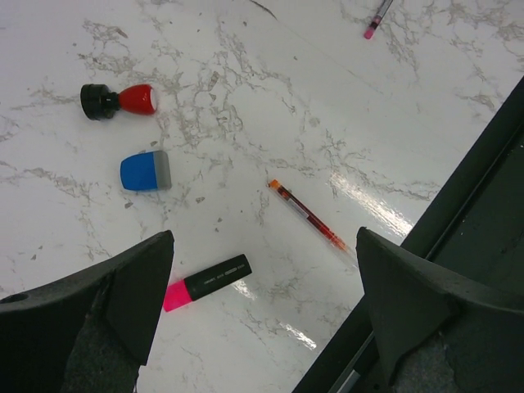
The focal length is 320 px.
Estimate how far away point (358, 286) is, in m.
0.37
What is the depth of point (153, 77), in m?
0.40
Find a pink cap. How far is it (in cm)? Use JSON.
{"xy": [177, 298], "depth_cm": 35.1}
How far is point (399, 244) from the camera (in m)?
0.37
